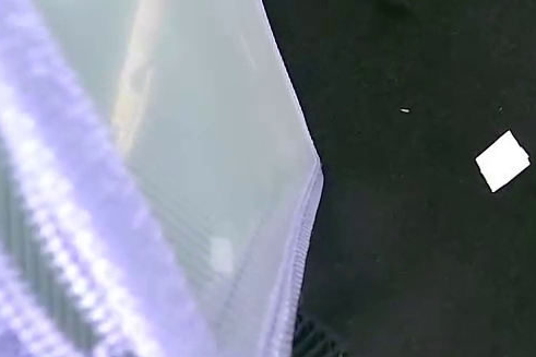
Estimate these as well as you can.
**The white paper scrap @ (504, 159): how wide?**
Maybe 2.3 cm.

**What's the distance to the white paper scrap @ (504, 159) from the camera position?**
Depth: 25.8 cm.

